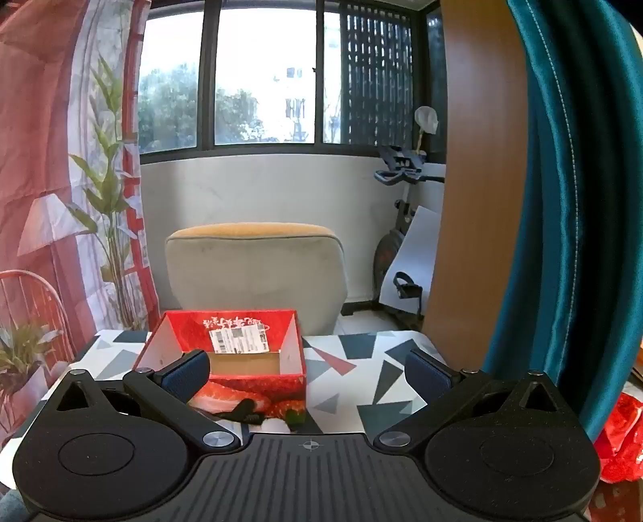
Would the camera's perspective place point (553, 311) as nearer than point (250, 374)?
Yes

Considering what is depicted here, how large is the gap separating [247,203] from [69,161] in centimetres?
134.5

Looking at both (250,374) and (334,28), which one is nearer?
(250,374)

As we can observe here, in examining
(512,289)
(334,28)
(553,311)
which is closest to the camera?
(553,311)

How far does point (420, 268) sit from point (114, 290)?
1353 millimetres

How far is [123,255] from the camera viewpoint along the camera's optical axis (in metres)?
0.944

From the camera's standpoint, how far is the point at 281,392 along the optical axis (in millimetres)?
498

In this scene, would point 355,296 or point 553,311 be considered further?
point 355,296

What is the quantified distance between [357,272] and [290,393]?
1.744 meters

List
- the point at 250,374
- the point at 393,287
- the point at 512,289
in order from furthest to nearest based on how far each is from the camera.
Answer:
the point at 393,287 → the point at 250,374 → the point at 512,289

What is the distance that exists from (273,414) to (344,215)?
1.683m

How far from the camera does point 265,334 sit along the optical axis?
2.353 ft

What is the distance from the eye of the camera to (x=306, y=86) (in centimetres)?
182.9

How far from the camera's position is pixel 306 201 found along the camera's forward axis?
1951 mm

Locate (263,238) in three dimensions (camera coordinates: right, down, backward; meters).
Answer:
(-0.095, -0.092, -0.644)

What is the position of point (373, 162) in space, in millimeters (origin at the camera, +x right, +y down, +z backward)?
(451, -807, -1904)

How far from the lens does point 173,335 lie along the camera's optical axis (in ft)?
2.240

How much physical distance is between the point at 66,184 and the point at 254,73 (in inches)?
66.25

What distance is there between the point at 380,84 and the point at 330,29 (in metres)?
0.586

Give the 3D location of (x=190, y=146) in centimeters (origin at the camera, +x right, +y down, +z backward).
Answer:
(-81.8, -94.8, -184.8)

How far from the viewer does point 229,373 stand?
66.7cm

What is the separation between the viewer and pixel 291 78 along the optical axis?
178.9cm

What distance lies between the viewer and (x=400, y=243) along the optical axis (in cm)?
165.8
